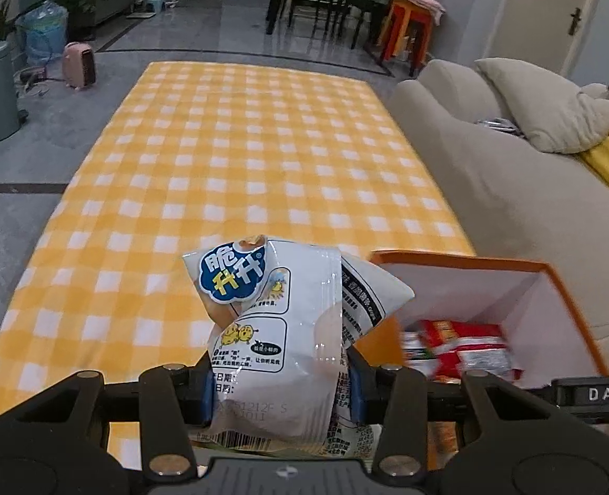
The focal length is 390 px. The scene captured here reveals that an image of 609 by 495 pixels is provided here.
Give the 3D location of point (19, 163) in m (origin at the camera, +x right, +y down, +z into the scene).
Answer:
(-1.052, -0.320, 1.153)

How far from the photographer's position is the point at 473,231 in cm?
79.7

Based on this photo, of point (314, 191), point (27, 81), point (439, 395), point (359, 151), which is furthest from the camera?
point (27, 81)

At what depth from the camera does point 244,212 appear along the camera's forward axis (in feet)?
1.671

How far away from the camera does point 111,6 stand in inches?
101.53

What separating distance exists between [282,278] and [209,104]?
705 mm

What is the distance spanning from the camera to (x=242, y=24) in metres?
3.185

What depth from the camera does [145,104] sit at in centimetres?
70.8

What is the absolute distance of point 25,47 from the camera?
71.35 inches

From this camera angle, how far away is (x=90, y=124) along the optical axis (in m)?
1.412

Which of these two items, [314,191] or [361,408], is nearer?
[361,408]

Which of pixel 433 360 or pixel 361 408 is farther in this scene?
pixel 433 360

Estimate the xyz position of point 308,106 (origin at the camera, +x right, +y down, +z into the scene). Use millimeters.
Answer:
(12, -304, 810)

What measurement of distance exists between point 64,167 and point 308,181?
3.436 feet

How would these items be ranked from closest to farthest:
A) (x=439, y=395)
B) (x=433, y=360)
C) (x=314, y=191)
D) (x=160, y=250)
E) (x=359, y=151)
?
(x=439, y=395) → (x=433, y=360) → (x=160, y=250) → (x=314, y=191) → (x=359, y=151)

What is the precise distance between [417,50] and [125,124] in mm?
2641

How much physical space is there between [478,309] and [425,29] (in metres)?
2.766

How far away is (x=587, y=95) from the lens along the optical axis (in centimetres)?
100.5

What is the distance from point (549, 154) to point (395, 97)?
0.540 m

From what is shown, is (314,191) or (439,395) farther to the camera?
(314,191)

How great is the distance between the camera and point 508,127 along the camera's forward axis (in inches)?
39.96

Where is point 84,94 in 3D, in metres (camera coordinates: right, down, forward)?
(-1.089, -0.777, 1.635)

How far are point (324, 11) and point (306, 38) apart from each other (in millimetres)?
1209
